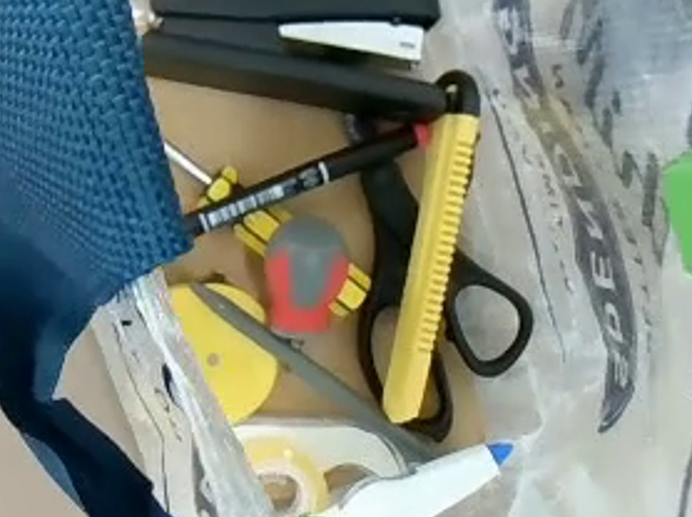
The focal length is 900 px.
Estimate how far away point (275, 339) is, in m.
0.378
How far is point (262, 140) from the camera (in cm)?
37.1
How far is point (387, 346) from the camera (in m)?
0.391
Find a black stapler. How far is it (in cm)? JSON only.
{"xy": [309, 36], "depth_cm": 34.8}
